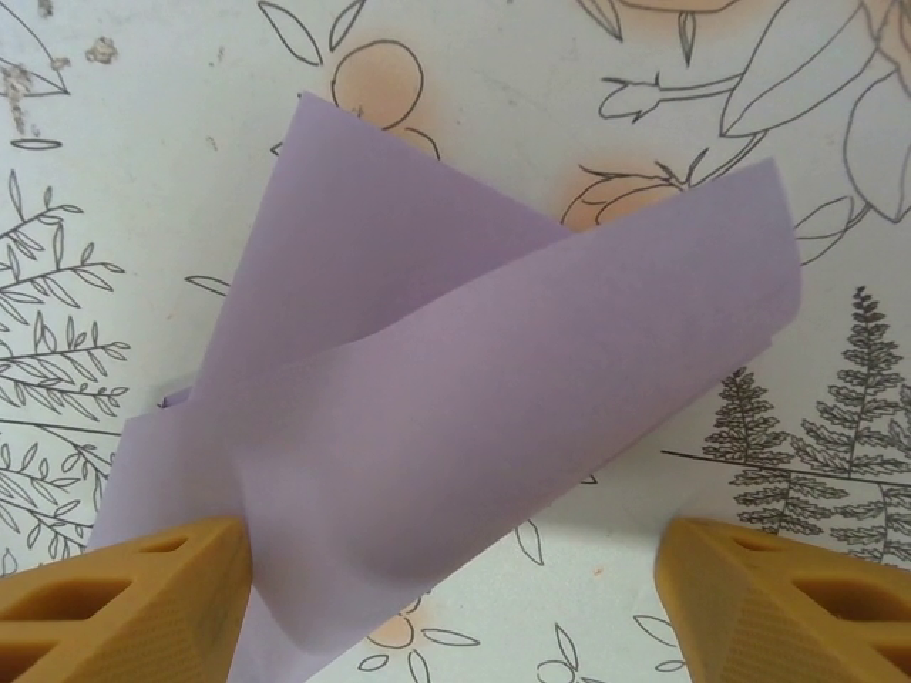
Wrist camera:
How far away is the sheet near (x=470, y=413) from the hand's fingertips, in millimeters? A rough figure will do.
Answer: Roughly 28 millimetres
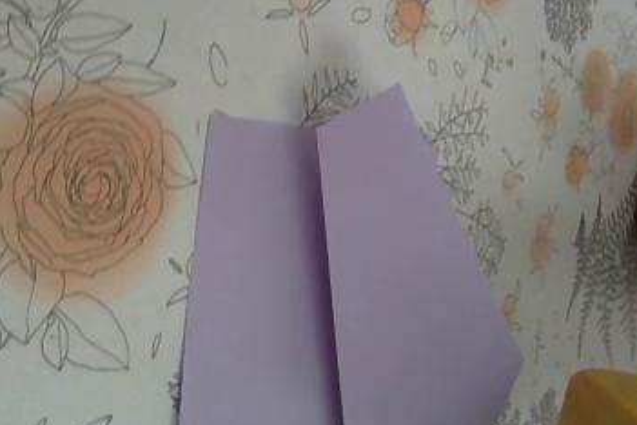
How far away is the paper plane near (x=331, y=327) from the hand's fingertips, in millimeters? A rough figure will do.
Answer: Roughly 126 millimetres
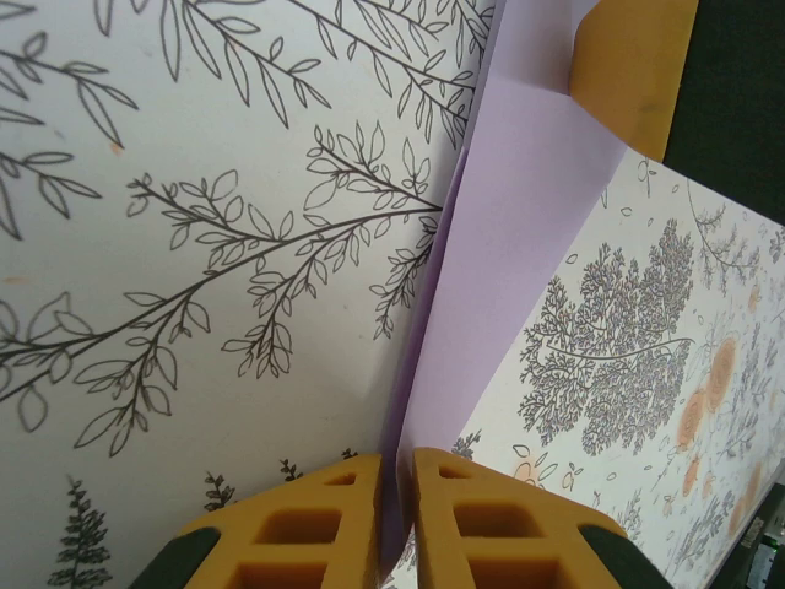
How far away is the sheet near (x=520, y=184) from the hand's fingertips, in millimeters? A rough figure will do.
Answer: Roughly 67 millimetres
